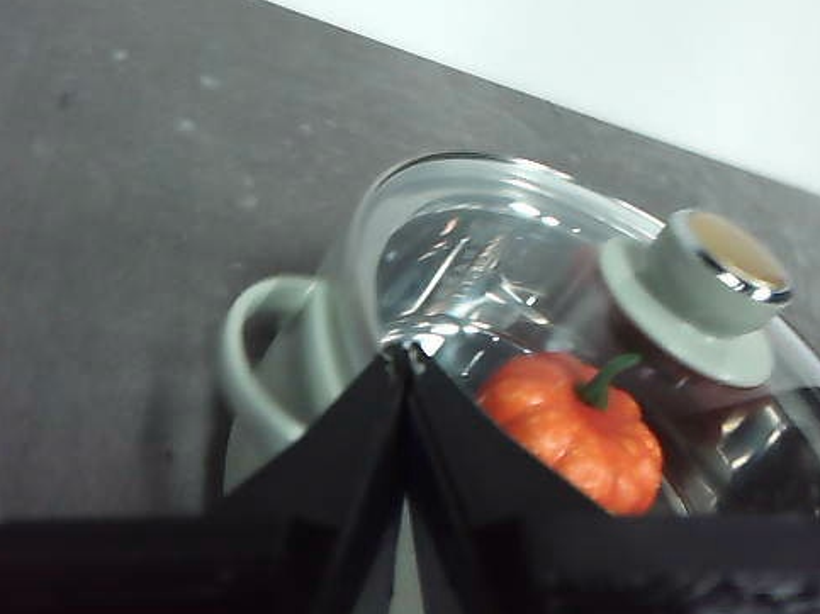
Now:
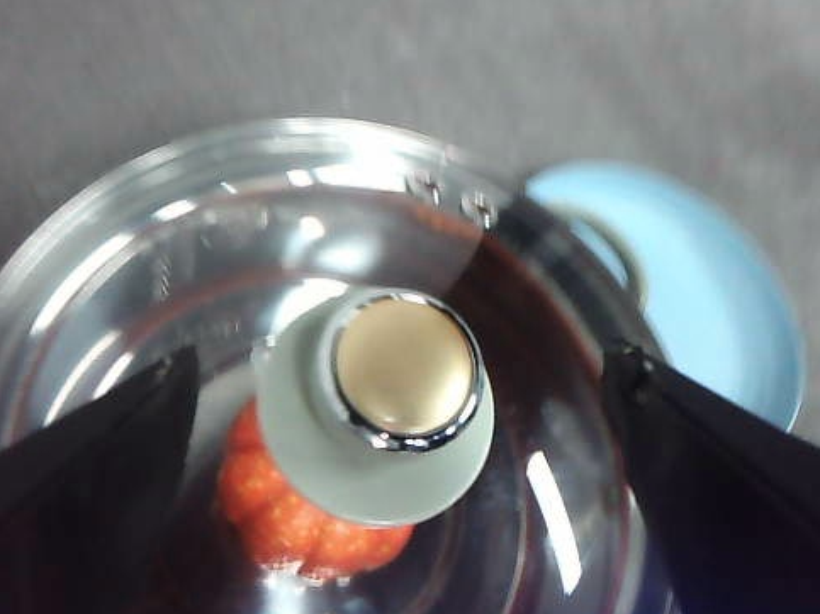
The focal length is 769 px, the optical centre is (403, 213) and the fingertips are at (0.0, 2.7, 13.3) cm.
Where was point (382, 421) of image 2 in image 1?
[730, 267]
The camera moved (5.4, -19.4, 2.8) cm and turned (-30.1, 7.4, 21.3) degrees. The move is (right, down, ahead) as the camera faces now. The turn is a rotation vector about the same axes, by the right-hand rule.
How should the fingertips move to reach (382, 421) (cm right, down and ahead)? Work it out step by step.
Match in image 1: (730, 267)
Lens distortion: small
Without the rotation = (730, 267) rotated by (30.1, -7.4, -21.3) degrees = (574, -271)
Parallax in y = -271 - 421 = -692 px
Pixels from centre = -271 - 213 = -484 px
Depth = (focal length * move down - pixels from centre * move ahead) / parallax = (769 * (-19.4) - (-484) * 2.8) / (-692) = (-14918.6 - (-1355.2)) / (-692) = -13563.4 / (-692) = 19.6 cm
Right of the camera = (x - centre x) * depth / focal length = (382 - 403) * 19.6 / 769 = -0.5 cm
Down from the camera = (y - centre y) * depth / focal length = (421 - 213) * 19.6 / 769 = 5.3 cm
From the fingertips = (right, down, depth) - fingertips = (-0.5, 5.3, 19.6) - (0.0, 2.7, 13.3) = (-0.5, 2.6, 6.3) cm
Between the fingers? no
